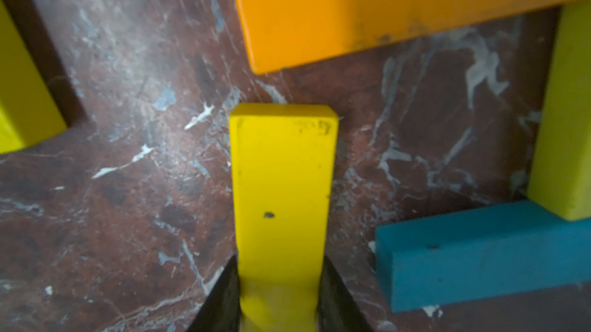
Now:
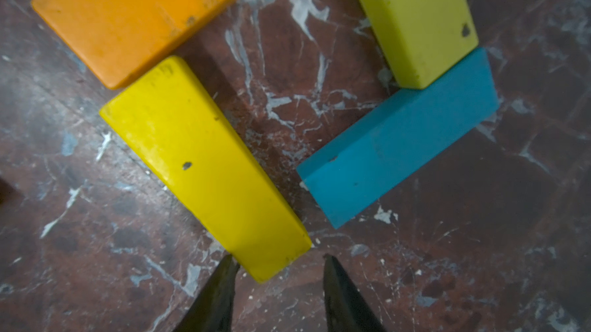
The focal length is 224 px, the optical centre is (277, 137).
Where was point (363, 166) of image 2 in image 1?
[458, 268]
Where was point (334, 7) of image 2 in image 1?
[515, 84]
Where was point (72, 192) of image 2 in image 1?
[144, 148]
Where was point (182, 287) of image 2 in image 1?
[203, 284]
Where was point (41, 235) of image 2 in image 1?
[93, 176]
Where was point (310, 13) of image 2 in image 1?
[486, 79]
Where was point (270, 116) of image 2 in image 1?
[381, 165]
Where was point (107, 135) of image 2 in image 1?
[208, 108]
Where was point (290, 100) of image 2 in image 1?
[410, 159]
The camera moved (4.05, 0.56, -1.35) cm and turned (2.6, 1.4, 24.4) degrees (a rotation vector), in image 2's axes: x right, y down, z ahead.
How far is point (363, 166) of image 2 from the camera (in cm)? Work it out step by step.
Match in image 1: (458, 268)
Lens distortion: small, but non-square pixels can throw off triangulation
Depth by eye ≈ 9.5 cm
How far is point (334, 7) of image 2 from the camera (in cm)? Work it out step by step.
Match in image 1: (515, 84)
Lens distortion: small, but non-square pixels can throw off triangulation
Depth by eye ≈ 9.0 cm
